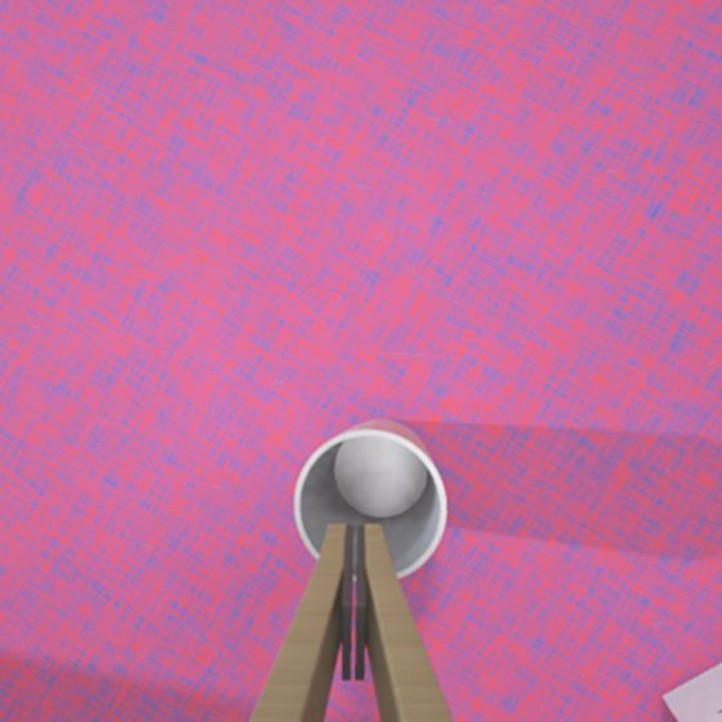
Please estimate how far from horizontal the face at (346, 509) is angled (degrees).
about 85°
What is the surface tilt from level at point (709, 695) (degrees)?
about 90°
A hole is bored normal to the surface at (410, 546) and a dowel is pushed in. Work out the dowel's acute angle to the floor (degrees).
about 2°
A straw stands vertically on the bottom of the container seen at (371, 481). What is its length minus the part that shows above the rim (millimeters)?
about 56 millimeters
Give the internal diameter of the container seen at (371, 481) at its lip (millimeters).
about 44 millimeters
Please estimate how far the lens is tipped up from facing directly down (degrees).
about 6°
